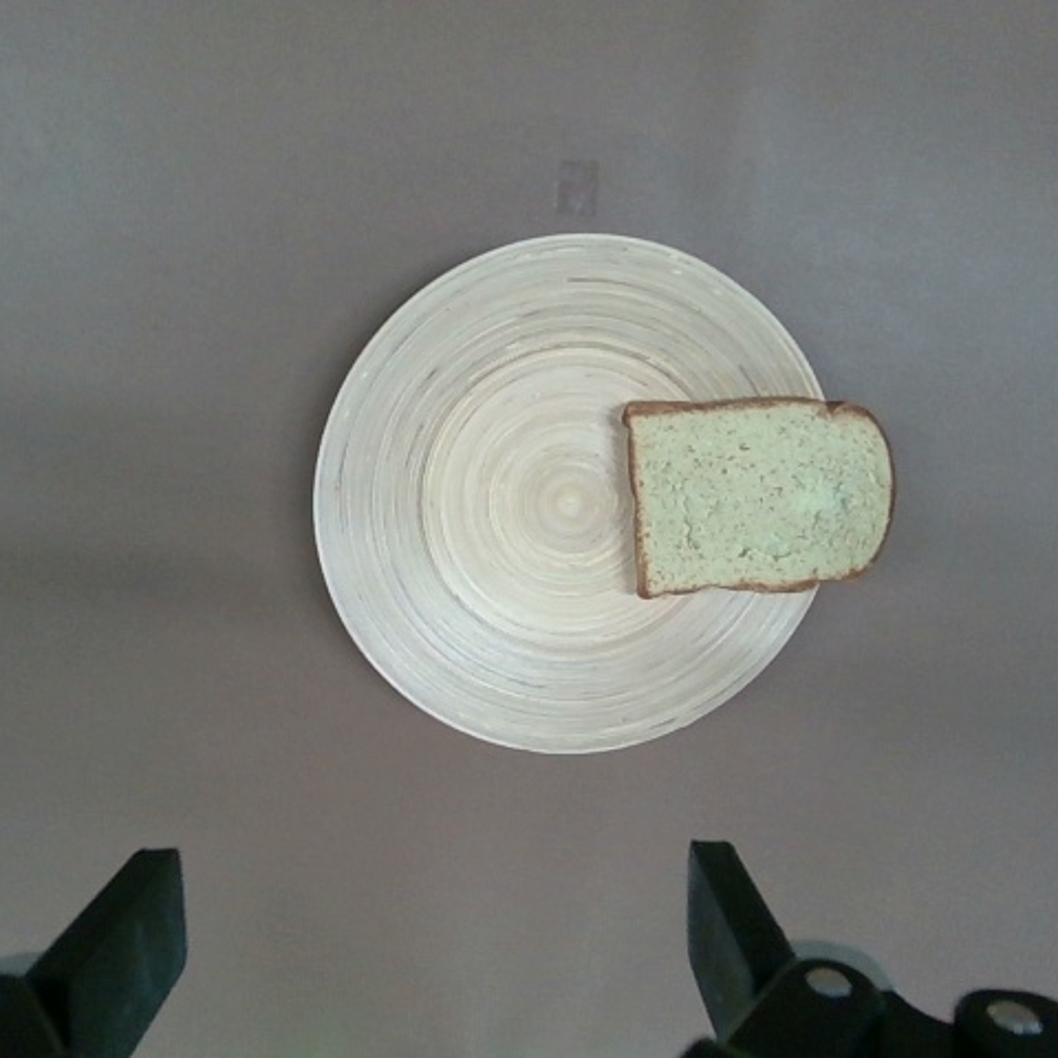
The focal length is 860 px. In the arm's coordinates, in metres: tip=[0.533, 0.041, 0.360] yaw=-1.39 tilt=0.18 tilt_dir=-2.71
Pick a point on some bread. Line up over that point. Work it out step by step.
Bread: pixel (763, 494)
Spot straight below the gripper: (448, 491)
Gap right in the picture ≈ 0.176 m
Gap up in the picture ≈ -0.001 m
Picture right, in the arm's axes = (cos(yaw), sin(yaw)) = (cos(-1.39), sin(-1.39)) = (0.180, -0.984)
Picture up, in the arm's axes = (-sin(yaw), cos(yaw)) = (0.984, 0.180)
Move = gap right × picture right + gap up × picture up = 0.176 × (0.180, -0.984) + (-0.001) × (0.984, 0.180) = (0.031, -0.173) m
New position = tip + move = (0.533, 0.041) + (0.031, -0.173) = (0.564, -0.132) m
Distance to move = √(0.031² + (-0.173)²) = 0.176 m
Lined up before the move (within 0.02 m)? 0.176 ≥ 0.02, so no
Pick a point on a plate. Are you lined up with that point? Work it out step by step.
Plate: pixel (474, 508)
Spot straight below the gripper: (448, 491)
Gap right in the picture ≈ 0.015 m
Gap up in the picture ≈ -0.012 m
Picture right, in the arm's axes = (cos(yaw), sin(yaw)) = (cos(-1.39), sin(-1.39)) = (0.180, -0.984)
Picture up, in the arm's axes = (-sin(yaw), cos(yaw)) = (0.984, 0.180)
Move = gap right × picture right + gap up × picture up = 0.015 × (0.180, -0.984) + (-0.012) × (0.984, 0.180) = (-0.009, -0.017) m
New position = tip + move = (0.533, 0.041) + (-0.009, -0.017) = (0.524, 0.024) m
Distance to move = √((-0.009)² + (-0.017)²) = 0.019 m
Lined up (within 0.02 m)? 0.019 < 0.02, so yes
